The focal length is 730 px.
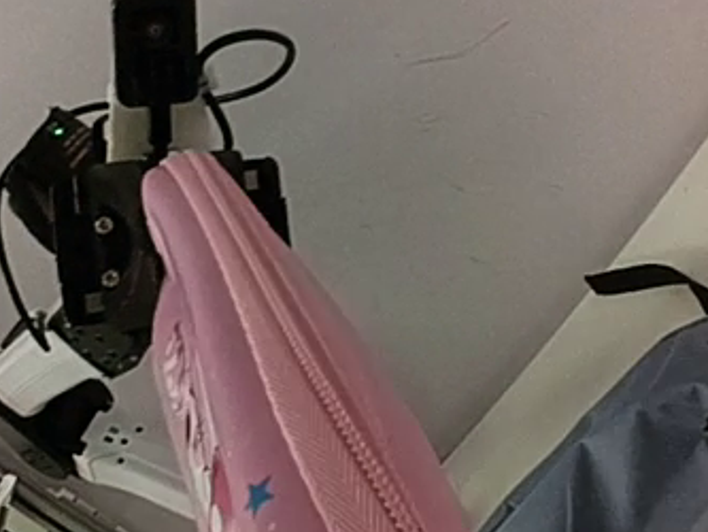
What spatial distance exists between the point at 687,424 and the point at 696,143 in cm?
50.2

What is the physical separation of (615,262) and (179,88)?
0.595 m

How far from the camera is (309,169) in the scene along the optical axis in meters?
0.738

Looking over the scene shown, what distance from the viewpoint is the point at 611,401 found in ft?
1.628

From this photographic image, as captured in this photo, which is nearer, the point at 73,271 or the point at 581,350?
the point at 73,271

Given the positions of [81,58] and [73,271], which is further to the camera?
[81,58]

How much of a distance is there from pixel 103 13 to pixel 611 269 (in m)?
0.579

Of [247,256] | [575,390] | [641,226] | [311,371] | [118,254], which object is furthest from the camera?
[641,226]

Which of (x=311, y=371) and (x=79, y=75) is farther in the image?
(x=79, y=75)

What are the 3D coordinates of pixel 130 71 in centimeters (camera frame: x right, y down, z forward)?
(-9.5, -8.2, 29.5)

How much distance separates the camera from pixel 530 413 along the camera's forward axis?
718mm

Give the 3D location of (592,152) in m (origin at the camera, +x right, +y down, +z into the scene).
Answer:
(0.259, -0.124, 0.763)

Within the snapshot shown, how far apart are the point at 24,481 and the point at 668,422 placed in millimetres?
715

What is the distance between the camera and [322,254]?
75.9 centimetres

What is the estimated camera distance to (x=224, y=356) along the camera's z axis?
131 millimetres

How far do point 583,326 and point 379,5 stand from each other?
1.289 feet

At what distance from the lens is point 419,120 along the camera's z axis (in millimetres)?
738

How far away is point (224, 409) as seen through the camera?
12.2 centimetres

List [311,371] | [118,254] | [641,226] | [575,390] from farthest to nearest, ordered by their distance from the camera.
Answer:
[641,226]
[575,390]
[118,254]
[311,371]

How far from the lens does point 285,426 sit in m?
0.110

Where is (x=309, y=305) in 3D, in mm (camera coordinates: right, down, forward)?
(-8, 7, 135)

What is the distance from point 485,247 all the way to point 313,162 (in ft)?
0.668

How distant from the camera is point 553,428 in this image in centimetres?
66.4
